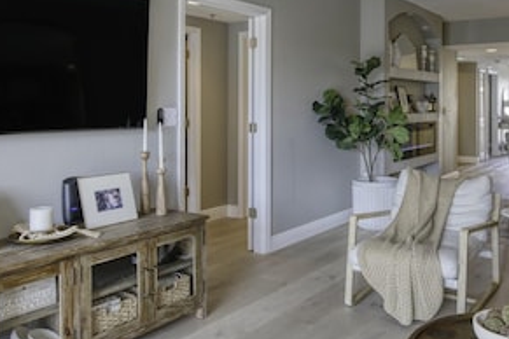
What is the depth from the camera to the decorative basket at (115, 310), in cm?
271.2
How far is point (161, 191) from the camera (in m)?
3.176
